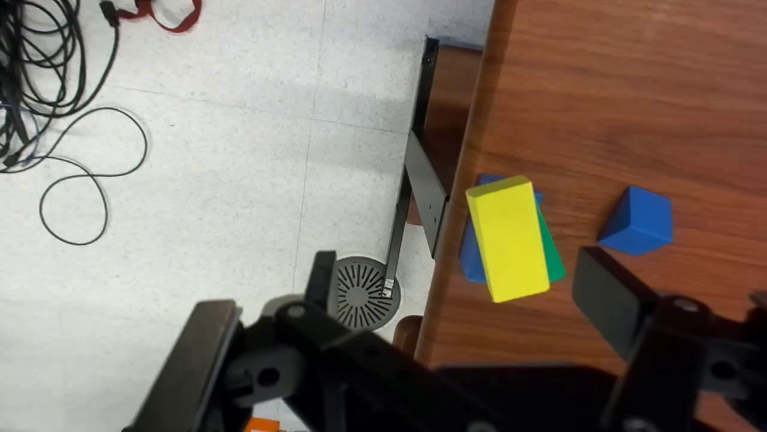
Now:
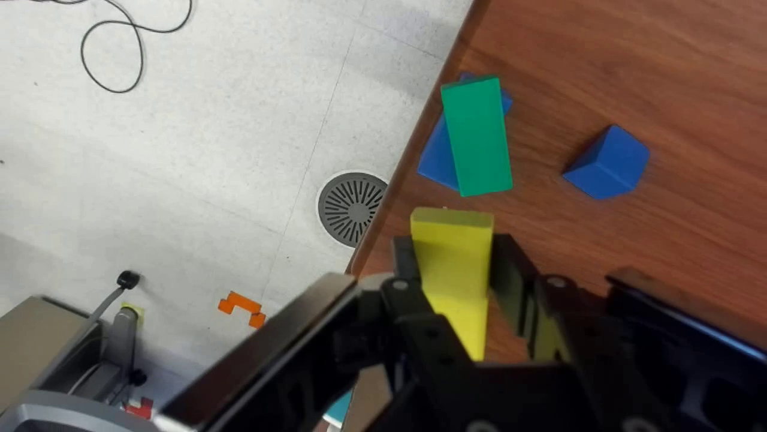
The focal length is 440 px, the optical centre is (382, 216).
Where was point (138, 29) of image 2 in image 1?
[96, 177]
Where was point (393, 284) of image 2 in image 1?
on the gripper
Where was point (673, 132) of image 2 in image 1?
[685, 179]
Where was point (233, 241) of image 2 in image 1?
hidden
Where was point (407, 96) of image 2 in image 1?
[375, 174]
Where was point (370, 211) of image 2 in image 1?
[368, 291]
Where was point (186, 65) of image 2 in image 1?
[151, 200]
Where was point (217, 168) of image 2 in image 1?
[204, 292]
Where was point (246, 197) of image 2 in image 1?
hidden
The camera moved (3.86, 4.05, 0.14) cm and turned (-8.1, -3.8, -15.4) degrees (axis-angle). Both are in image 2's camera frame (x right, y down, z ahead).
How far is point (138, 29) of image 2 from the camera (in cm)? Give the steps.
Match in image 1: (96, 177)
Lens distortion: small
Corrected for the turn = (96, 177) rotated by (8.1, 3.8, 15.4) degrees = (155, 45)
Shift in x = 155 - 138 = 17 px
Pixels from centre = 155 - 382 = -227 px
Depth = (focal length * move right - pixels from centre * move ahead) / shift = (440 * 3.86 - (-227) * 0.14) / 17 = (1698.4 - (-31.78)) / 17 = 1730.18 / 17 = 101.8 cm
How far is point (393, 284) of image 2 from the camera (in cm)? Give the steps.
Match in image 1: it moves with the camera, so can't triangulate
Depth: about 12.7 cm
